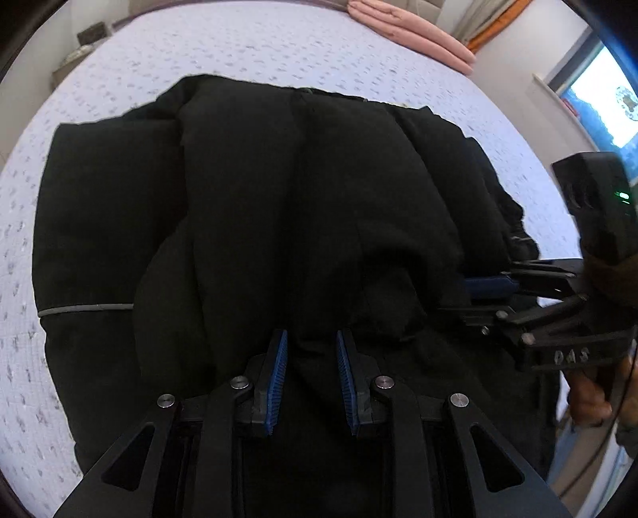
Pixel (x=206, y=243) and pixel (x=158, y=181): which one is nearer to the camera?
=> pixel (x=206, y=243)
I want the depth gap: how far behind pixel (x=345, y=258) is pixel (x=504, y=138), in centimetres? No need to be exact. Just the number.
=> 41
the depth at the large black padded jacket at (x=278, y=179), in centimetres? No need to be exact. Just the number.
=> 11
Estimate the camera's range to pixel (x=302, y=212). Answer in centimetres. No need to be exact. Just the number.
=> 12
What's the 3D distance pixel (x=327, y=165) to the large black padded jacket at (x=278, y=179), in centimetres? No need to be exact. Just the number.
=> 3
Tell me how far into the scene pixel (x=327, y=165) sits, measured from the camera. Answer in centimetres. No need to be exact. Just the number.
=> 12
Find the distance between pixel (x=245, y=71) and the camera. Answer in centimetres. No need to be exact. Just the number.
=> 28
